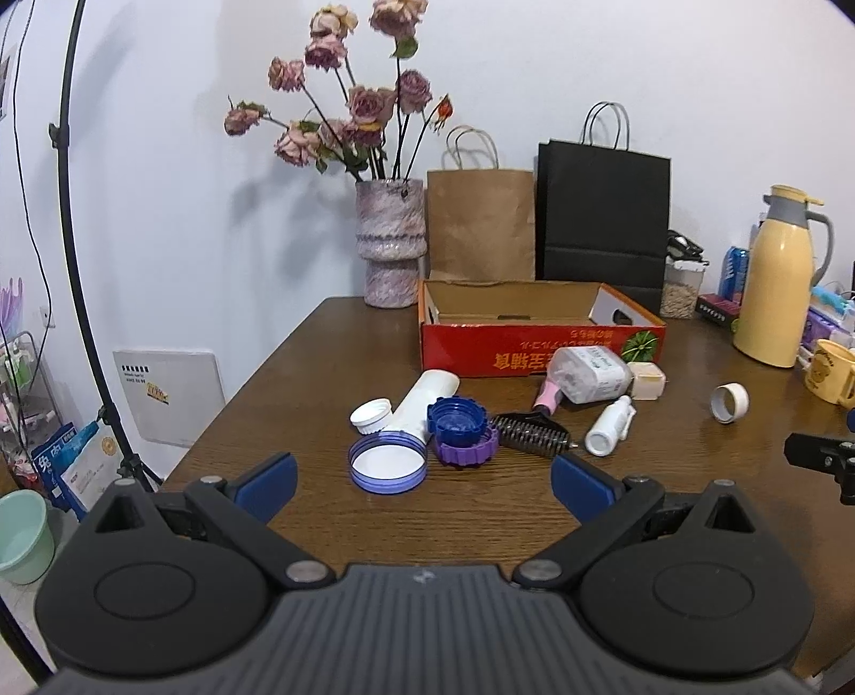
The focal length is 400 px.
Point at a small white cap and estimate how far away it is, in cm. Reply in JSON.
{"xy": [369, 416], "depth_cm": 37.2}
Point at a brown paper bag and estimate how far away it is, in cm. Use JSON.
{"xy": [481, 225], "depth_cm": 72.3}
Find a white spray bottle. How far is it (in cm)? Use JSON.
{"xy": [609, 424], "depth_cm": 34.3}
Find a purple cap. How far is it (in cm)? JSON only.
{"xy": [468, 454], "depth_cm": 32.5}
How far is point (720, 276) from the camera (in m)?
0.773
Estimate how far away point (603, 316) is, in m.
0.644
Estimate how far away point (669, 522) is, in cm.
8.1
